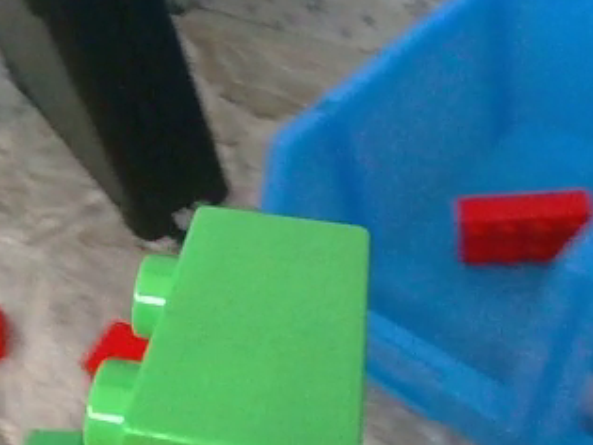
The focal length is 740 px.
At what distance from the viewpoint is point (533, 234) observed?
1.286 ft

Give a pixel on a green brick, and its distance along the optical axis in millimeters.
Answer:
(249, 410), 59 millimeters

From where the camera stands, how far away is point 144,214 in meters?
0.432

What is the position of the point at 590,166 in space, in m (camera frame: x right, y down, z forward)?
(0.168, -0.032, 0.447)

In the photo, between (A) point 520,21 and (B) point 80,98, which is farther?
(A) point 520,21

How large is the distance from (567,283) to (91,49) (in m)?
0.240

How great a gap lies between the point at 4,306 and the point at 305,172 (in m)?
0.233

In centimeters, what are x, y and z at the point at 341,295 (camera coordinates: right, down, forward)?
(0.4, 0.7, 7.1)

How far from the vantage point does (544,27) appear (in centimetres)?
43.5

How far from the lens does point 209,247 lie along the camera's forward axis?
0.247 ft

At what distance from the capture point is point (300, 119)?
0.352 metres

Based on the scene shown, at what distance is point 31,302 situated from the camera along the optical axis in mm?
458

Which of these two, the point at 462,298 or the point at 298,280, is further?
the point at 462,298

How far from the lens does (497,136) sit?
475mm

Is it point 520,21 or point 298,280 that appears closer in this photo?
point 298,280

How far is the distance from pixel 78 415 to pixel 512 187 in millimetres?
281

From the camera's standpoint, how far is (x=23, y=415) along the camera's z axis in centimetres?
39.3

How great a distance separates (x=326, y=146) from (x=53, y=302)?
0.695 feet
